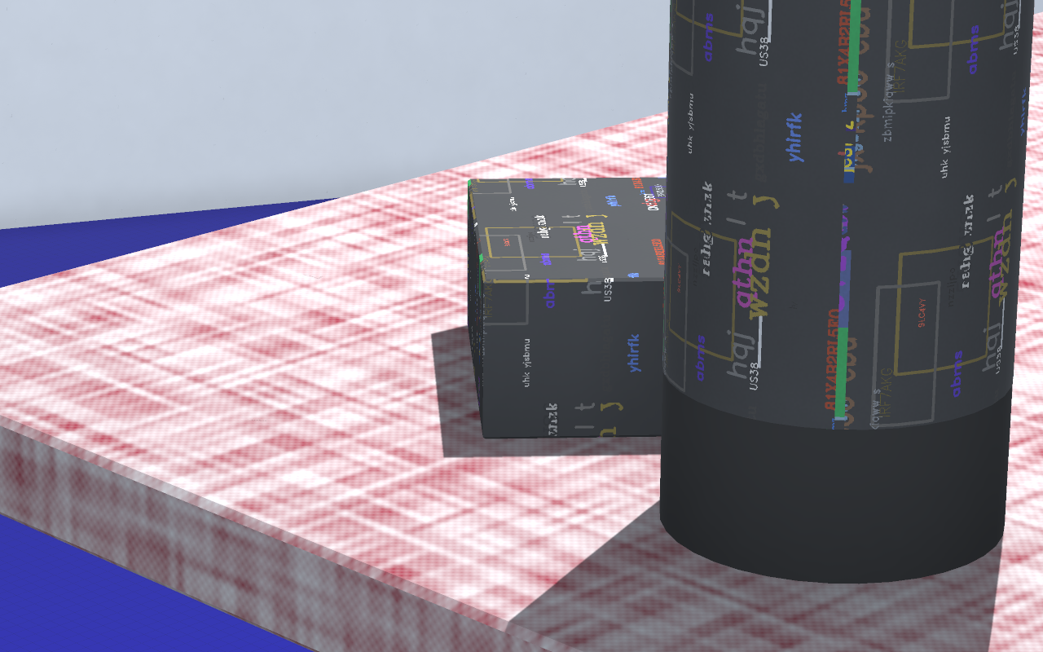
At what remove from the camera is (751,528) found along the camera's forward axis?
0.83m

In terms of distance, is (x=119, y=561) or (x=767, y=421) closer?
(x=767, y=421)

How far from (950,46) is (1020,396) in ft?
0.63

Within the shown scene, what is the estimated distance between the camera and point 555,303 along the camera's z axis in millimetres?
914

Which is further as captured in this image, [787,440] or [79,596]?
[79,596]

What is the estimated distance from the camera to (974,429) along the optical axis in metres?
0.83

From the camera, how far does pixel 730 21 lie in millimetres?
801

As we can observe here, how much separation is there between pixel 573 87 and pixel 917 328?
2.62 meters

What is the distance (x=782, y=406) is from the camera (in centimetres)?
82.1

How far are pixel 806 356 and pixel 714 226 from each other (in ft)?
0.12

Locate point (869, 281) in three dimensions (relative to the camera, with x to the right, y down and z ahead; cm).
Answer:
(8.2, -1.0, 80.8)

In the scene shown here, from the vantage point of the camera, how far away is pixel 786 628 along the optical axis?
806 millimetres

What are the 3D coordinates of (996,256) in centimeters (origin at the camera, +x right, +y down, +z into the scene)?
(11.4, -1.7, 82.3)

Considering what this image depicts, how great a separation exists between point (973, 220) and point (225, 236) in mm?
352

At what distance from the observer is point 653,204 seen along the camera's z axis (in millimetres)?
979

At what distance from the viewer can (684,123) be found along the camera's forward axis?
82.3 centimetres

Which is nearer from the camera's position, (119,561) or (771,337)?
(771,337)
